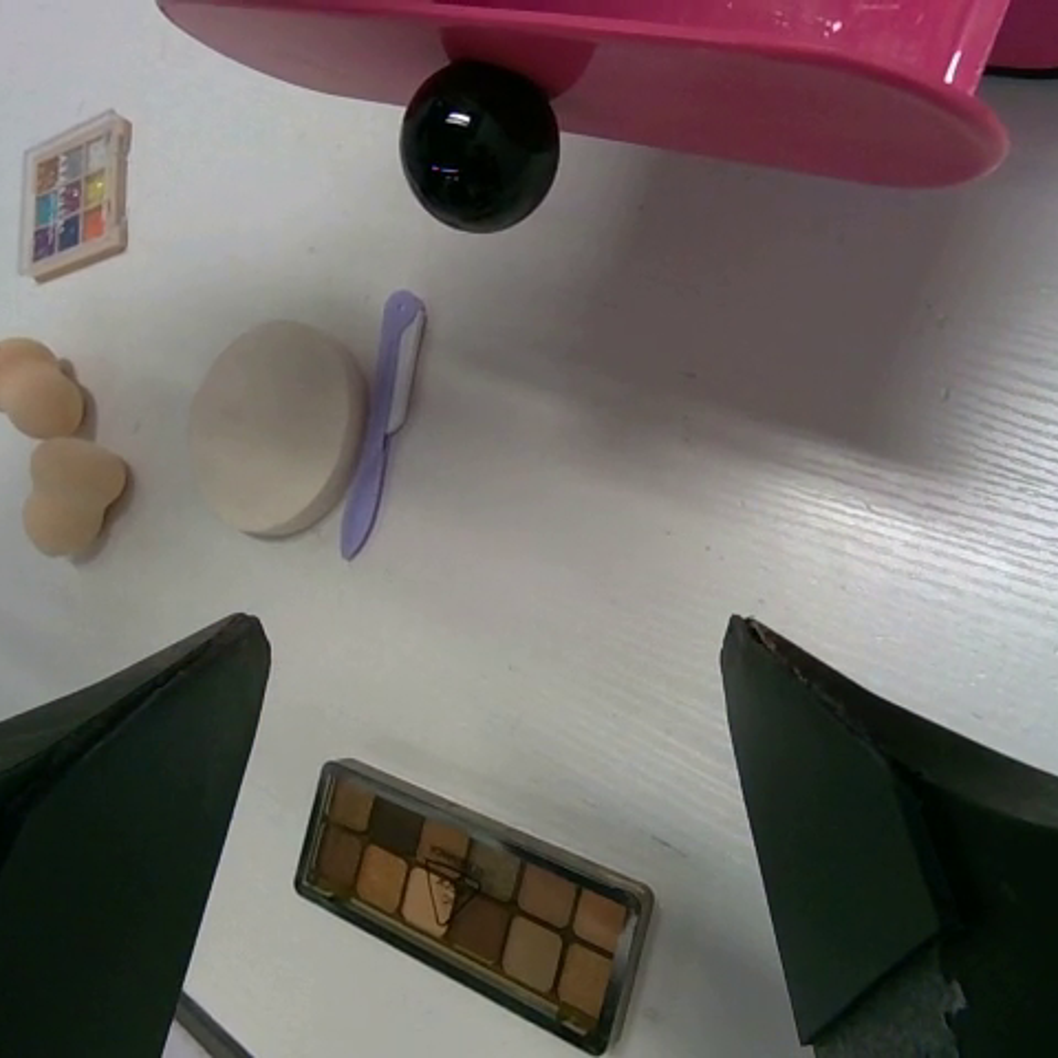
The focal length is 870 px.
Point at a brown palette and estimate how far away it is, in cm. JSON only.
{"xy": [536, 926], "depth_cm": 27.9}
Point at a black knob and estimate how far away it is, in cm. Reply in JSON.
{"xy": [477, 126], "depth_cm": 15.7}
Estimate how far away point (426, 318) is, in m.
0.334
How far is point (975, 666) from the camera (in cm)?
23.5
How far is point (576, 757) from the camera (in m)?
0.285
